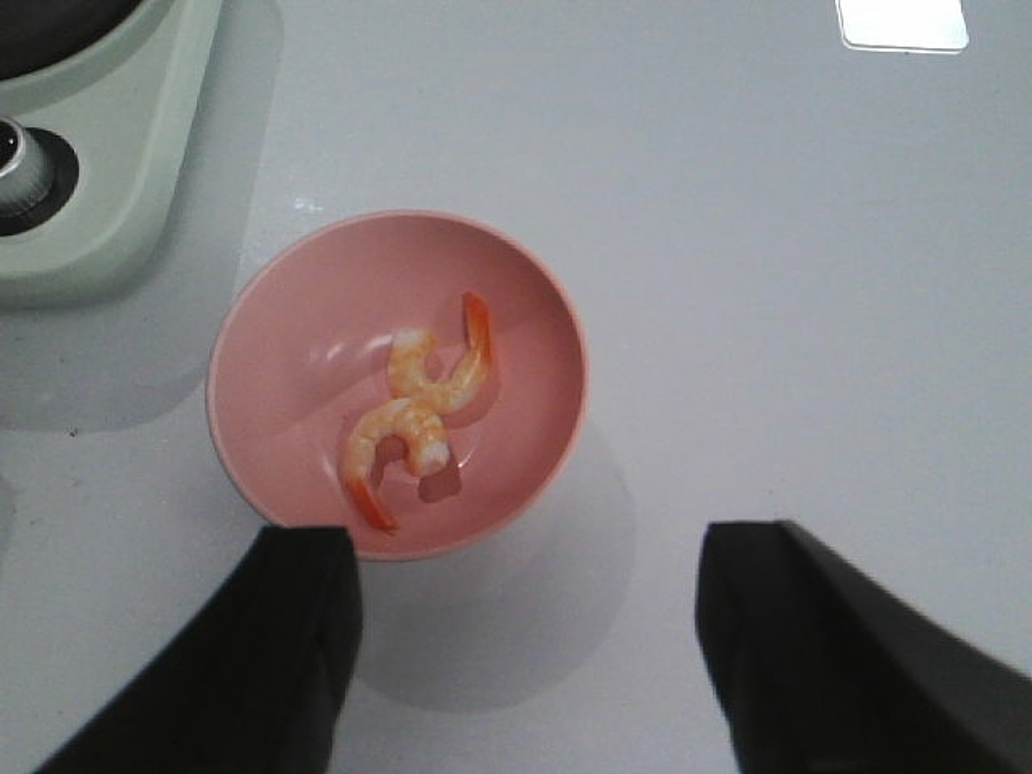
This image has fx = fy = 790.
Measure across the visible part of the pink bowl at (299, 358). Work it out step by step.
Actual span ≈ 13.3 cm
Opposite edges: (228, 315), (572, 449)
Apparent span = √((572 - 228)² + (449 - 315)²) = 369 px
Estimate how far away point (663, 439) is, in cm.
33.6
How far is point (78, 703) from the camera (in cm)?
29.3
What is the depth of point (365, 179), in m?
0.389
